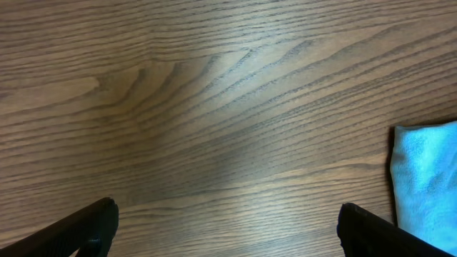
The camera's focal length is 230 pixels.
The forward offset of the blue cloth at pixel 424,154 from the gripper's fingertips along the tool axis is 0.11 metres.
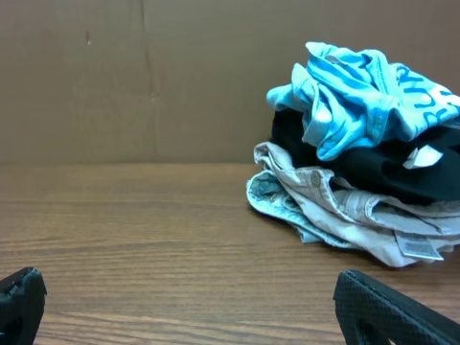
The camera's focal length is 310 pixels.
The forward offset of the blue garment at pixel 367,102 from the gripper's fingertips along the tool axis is 0.25 metres.
